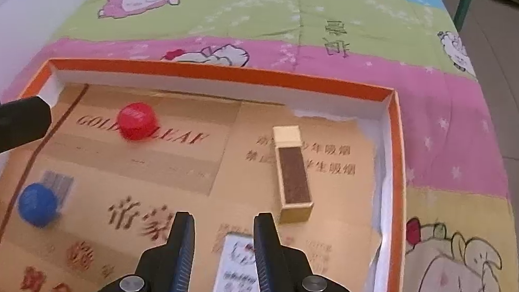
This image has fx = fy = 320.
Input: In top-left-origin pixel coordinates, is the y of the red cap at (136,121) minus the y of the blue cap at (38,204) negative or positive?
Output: Negative.
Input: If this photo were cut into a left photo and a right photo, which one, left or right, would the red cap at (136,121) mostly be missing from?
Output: Right.
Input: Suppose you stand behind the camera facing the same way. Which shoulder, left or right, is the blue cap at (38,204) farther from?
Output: Right.
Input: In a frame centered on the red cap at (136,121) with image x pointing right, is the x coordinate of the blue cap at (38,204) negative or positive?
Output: Negative.
